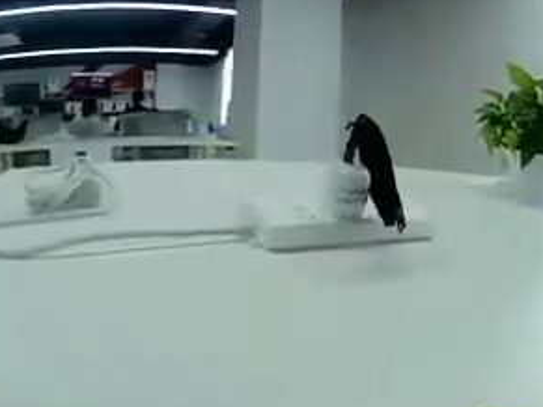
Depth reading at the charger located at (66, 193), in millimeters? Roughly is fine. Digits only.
454
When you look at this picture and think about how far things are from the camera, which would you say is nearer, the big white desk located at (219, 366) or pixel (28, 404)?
pixel (28, 404)
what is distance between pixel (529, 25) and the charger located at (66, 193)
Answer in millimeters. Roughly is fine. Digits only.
2883
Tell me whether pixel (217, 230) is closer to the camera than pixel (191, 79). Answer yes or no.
Yes
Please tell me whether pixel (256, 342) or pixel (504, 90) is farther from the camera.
pixel (504, 90)
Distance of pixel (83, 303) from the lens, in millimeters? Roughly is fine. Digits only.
219
